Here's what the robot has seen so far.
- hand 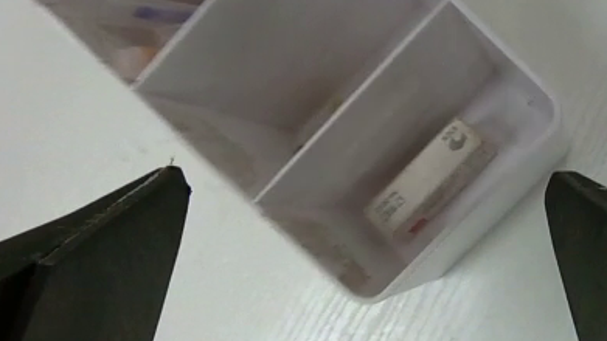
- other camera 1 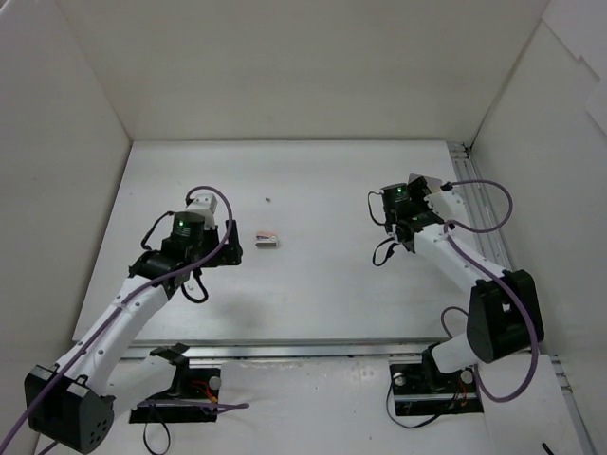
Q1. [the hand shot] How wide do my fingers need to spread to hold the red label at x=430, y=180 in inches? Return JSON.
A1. {"estimate_in": 0.9}

